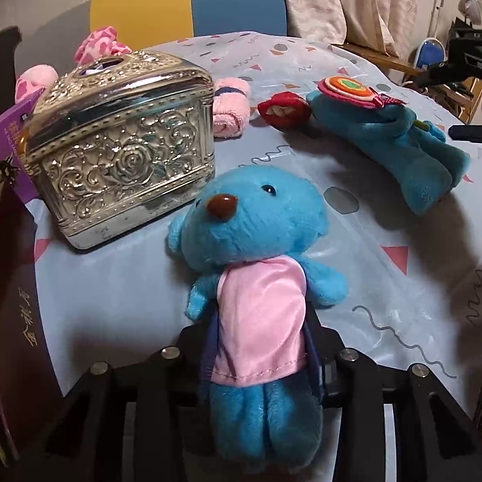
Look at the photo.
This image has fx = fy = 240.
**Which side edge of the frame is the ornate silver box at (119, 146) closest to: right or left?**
left

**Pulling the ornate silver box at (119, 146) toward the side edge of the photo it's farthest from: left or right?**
right

